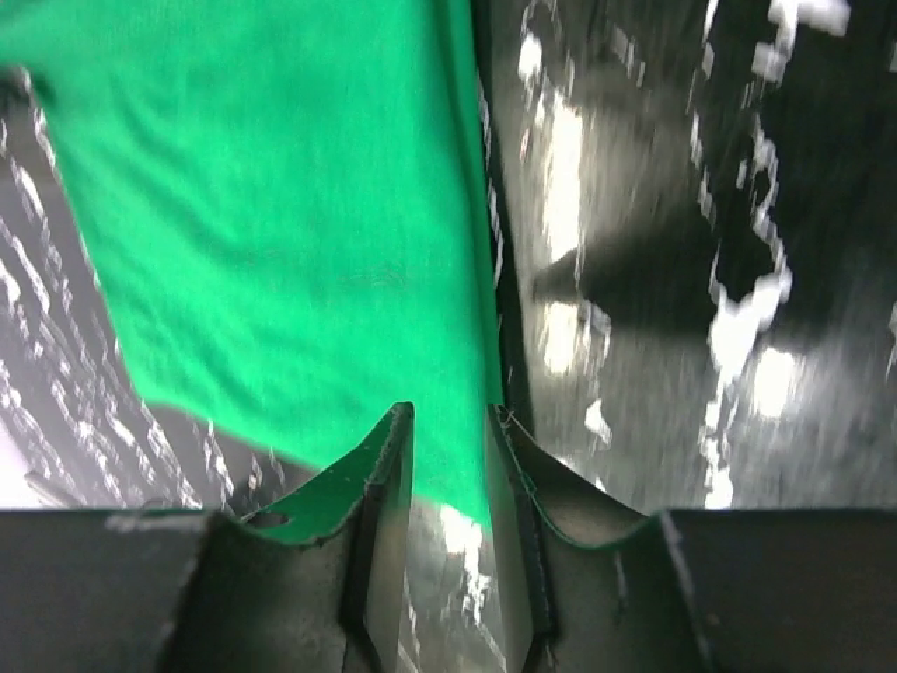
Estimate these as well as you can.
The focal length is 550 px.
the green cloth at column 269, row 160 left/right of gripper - Left
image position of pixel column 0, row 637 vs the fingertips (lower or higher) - Lower
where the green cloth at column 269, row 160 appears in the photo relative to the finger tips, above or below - Above
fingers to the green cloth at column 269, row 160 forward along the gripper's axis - 8.1 cm
